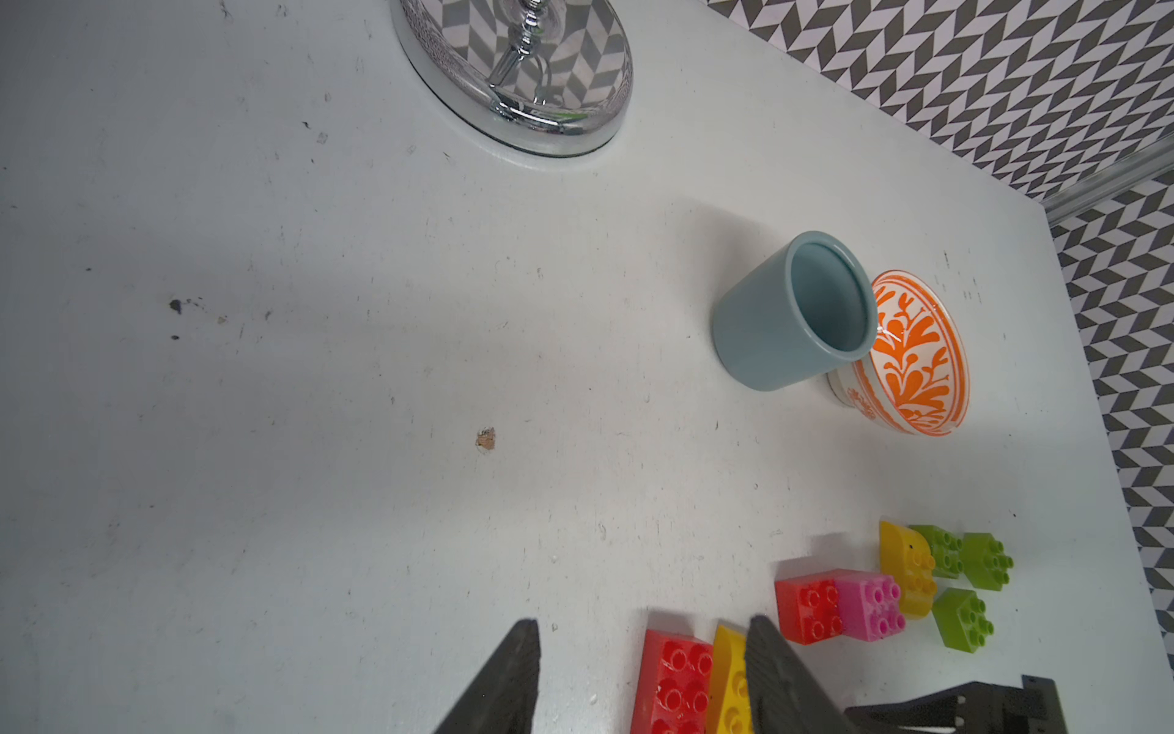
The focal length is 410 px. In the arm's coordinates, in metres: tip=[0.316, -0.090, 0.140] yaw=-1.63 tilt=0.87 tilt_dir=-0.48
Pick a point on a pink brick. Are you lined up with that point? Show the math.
Pink brick: pixel (870, 592)
Spot straight below the gripper: (514, 578)
Gap right in the picture ≈ 0.205 m
Gap up in the picture ≈ -0.013 m
Picture right, in the arm's axes = (cos(yaw), sin(yaw)) = (cos(-1.63), sin(-1.63)) = (-0.059, -0.998)
Picture up, in the arm's axes = (-sin(yaw), cos(yaw)) = (0.998, -0.059)
Move = gap right · picture right + gap up · picture up = 0.205 · (-0.059, -0.998) + (-0.013) · (0.998, -0.059) = (-0.025, -0.204) m
New position = tip + move = (0.316, -0.090) + (-0.025, -0.204) = (0.291, -0.294) m
Length of the move = √((-0.025)² + (-0.204)²) = 0.206 m
Lined up (within 0.02 m)? 0.206 ≥ 0.02, so no
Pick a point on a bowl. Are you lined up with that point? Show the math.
Bowl: pixel (907, 386)
Spot straight below the gripper: (514, 578)
Gap right in the picture ≈ 0.301 m
Gap up in the picture ≈ 0.127 m
Picture right, in the arm's axes = (cos(yaw), sin(yaw)) = (cos(-1.63), sin(-1.63)) = (-0.059, -0.998)
Picture up, in the arm's axes = (-sin(yaw), cos(yaw)) = (0.998, -0.059)
Move = gap right · picture right + gap up · picture up = 0.301 · (-0.059, -0.998) + 0.127 · (0.998, -0.059) = (0.109, -0.308) m
New position = tip + move = (0.316, -0.090) + (0.109, -0.308) = (0.425, -0.398) m
Length of the move = √(0.109² + (-0.308)²) = 0.327 m
Lined up (within 0.02 m)? 0.327 ≥ 0.02, so no
